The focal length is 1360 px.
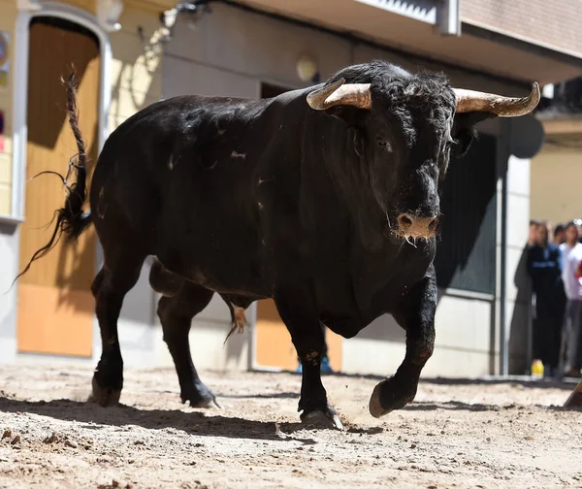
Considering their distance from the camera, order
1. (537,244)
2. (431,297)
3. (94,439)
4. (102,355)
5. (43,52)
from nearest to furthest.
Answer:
1. (94,439)
2. (431,297)
3. (102,355)
4. (43,52)
5. (537,244)

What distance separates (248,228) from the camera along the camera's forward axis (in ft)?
24.5

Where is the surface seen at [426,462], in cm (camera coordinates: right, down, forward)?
(56, 90, 560)

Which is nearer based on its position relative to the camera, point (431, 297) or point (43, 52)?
point (431, 297)

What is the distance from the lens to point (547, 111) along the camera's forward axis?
23.7 metres

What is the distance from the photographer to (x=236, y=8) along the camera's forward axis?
14.8 m

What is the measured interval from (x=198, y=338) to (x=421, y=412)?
233 inches

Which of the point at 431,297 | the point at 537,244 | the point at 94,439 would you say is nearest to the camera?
the point at 94,439

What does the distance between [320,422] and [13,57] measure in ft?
23.2

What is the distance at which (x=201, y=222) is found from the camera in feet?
25.6

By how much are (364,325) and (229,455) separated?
5.25 feet

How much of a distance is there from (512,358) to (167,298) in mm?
10208

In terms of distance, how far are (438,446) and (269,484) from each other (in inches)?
59.8

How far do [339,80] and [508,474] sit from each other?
222 cm

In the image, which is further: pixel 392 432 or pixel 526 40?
pixel 526 40

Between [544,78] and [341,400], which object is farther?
[544,78]

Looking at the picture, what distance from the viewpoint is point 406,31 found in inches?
632

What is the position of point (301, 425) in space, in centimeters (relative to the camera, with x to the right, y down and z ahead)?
(5, 90, 675)

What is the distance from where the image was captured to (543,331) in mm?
15945

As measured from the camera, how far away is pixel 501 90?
703 inches

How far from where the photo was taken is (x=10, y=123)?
1255 cm

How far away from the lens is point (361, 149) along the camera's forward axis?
6762 millimetres

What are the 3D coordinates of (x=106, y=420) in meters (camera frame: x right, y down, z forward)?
(-0.94, 0.89, 6.87)
